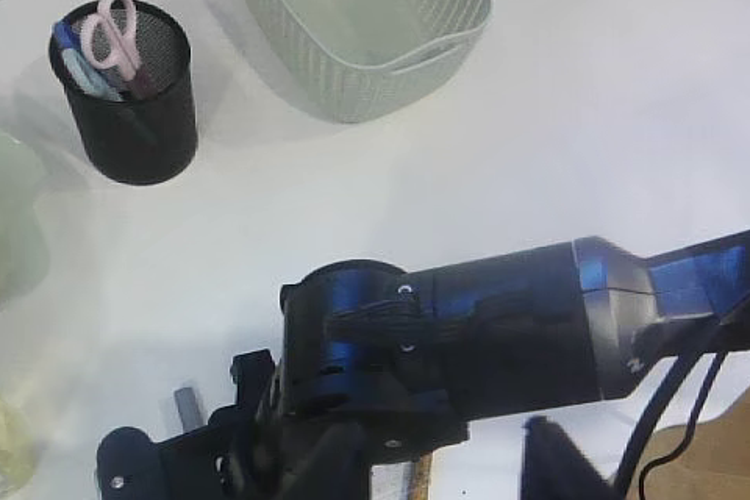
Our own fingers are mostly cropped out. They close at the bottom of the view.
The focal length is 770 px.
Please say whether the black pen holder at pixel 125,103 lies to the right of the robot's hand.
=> no
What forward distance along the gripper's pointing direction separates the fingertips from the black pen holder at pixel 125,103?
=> 38.1 centimetres
